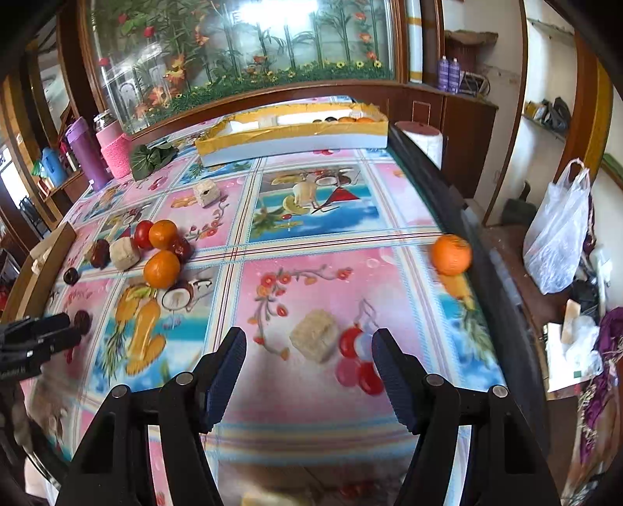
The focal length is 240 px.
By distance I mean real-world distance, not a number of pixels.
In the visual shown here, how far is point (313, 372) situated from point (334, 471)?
61 millimetres

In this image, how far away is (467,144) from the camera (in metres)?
1.06

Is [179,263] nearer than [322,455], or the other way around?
[322,455]

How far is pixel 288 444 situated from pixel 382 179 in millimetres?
269

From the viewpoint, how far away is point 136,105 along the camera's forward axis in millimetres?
944

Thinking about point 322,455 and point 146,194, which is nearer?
point 322,455

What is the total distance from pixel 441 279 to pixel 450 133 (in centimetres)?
136.5

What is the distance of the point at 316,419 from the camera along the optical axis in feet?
0.37

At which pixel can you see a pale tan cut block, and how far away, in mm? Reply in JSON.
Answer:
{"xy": [314, 334], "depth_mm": 149}

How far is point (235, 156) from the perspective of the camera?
323mm

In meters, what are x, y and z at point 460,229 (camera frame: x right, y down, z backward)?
(0.142, -0.036, -0.187)

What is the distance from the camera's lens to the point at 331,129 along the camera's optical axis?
0.957 ft

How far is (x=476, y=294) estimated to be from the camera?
0.15 metres

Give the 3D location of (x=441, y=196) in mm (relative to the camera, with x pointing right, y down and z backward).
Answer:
(142, -77, -218)

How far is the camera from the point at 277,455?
0.10 m

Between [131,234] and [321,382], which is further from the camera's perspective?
[131,234]

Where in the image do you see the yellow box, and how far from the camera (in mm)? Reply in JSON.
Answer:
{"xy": [292, 140], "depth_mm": 306}

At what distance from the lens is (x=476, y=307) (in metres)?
0.14

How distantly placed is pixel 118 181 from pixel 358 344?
63.9 centimetres

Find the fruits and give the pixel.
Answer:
(351, 119)
